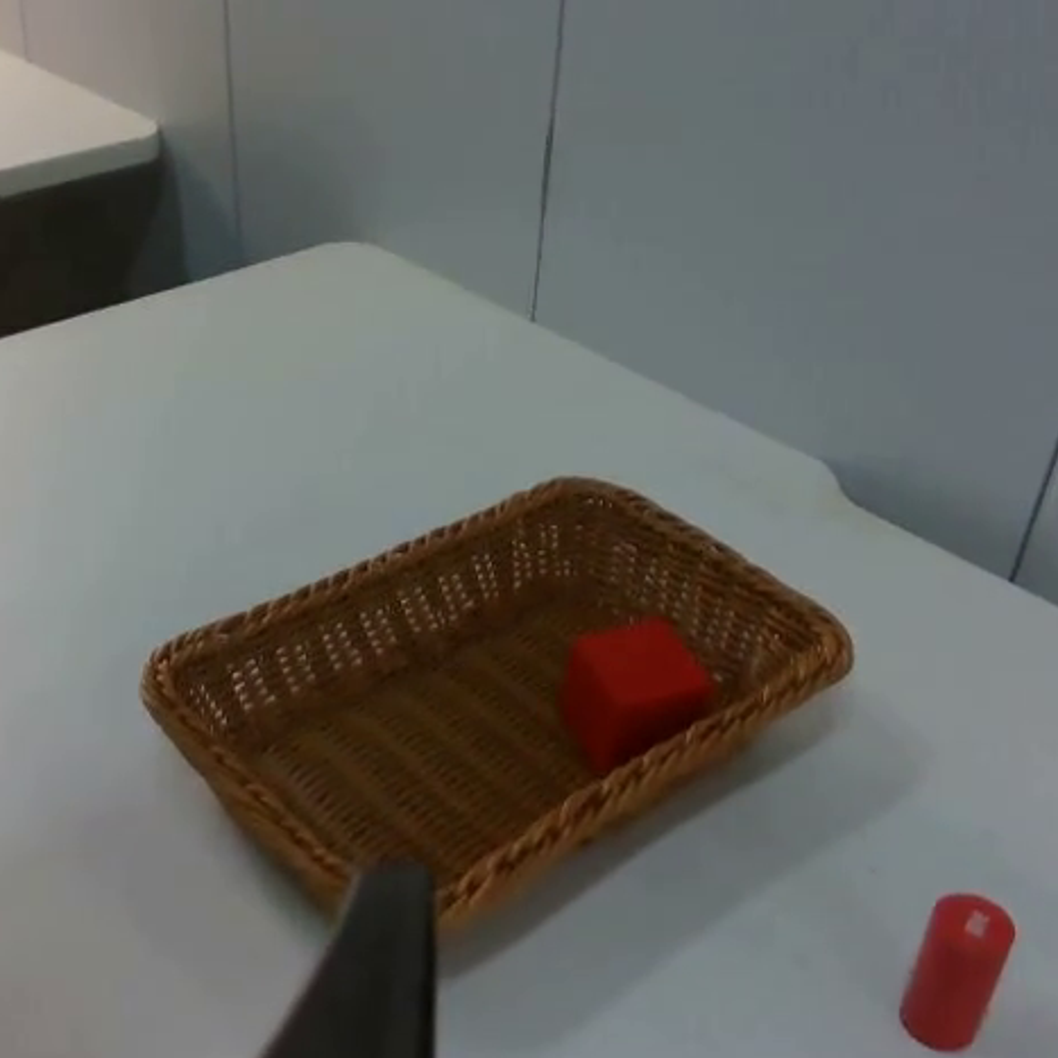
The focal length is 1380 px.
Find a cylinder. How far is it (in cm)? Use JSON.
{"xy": [957, 973], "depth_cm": 51.1}
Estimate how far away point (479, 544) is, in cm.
72.0
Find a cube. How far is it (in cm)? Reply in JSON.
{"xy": [635, 692], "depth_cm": 60.8}
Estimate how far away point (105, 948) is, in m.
0.561
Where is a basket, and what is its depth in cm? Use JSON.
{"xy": [350, 599], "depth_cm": 67.2}
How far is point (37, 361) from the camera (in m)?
0.992
